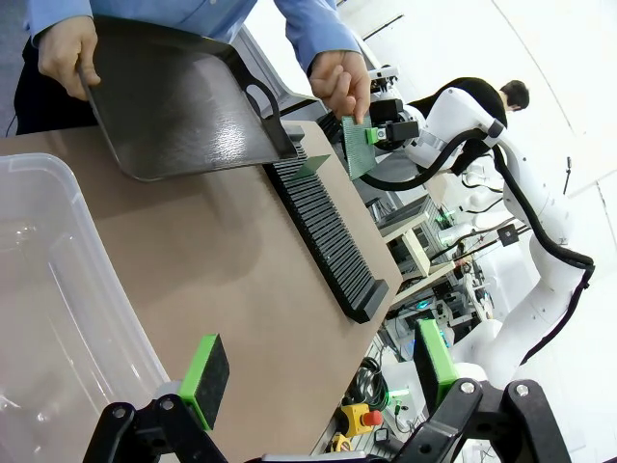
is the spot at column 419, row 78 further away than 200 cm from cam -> Yes.
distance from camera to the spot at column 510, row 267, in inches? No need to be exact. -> It's 114 in away.
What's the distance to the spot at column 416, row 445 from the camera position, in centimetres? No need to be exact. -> The spot at column 416, row 445 sits about 7 cm away.
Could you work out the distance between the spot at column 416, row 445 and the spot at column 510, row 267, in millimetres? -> The distance is about 3405 mm.
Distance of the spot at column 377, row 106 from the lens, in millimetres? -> Roughly 575 mm.
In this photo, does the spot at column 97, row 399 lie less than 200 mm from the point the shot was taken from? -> No.
